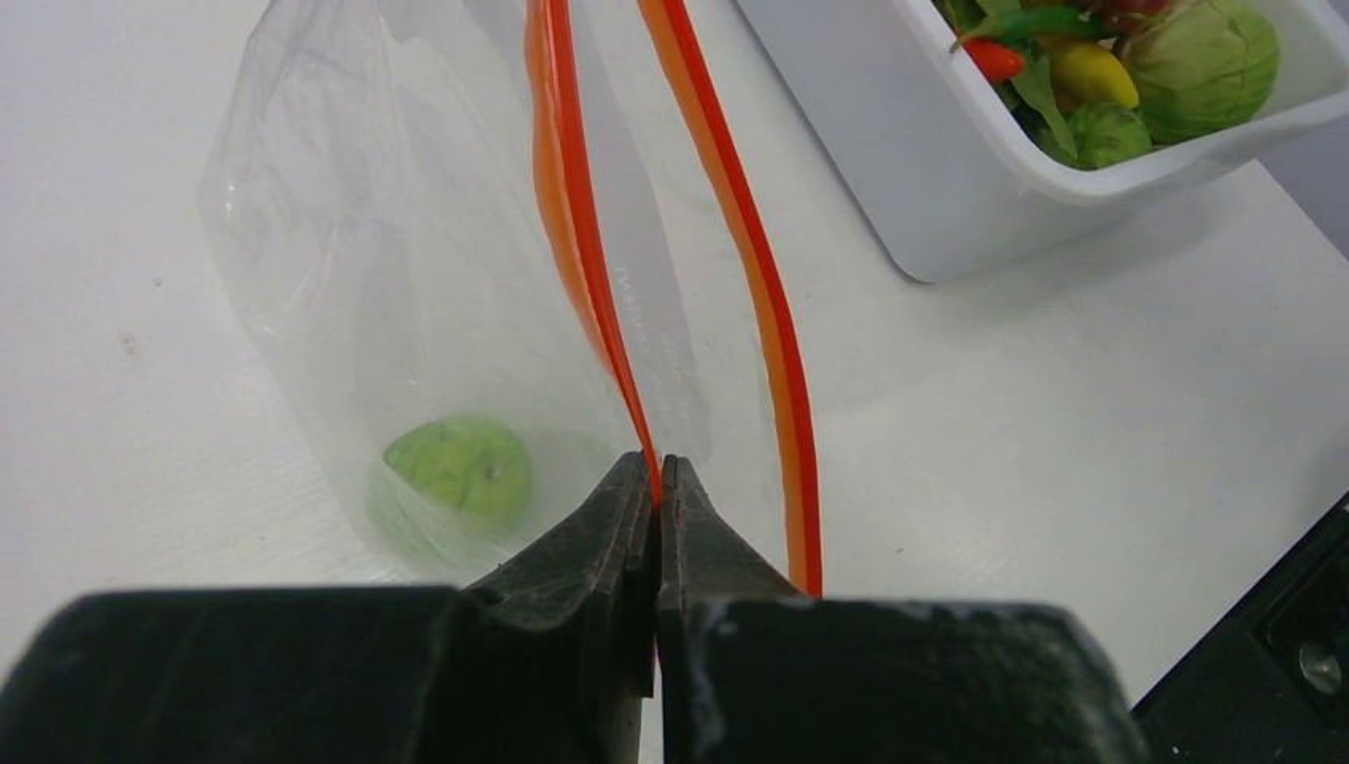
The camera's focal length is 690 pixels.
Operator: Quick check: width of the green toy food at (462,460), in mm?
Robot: ~51 millimetres.
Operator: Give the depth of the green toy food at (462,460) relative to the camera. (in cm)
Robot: ~34.4 centimetres.
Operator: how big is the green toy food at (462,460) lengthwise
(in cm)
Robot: ~7.2 centimetres.
